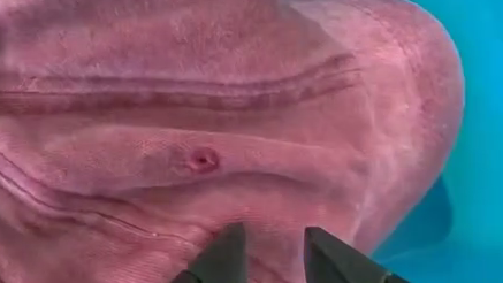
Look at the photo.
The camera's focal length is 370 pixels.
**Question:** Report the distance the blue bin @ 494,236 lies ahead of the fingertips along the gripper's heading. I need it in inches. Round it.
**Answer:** Approximately 3 inches.

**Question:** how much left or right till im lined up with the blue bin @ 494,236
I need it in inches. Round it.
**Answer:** Right 5 inches.

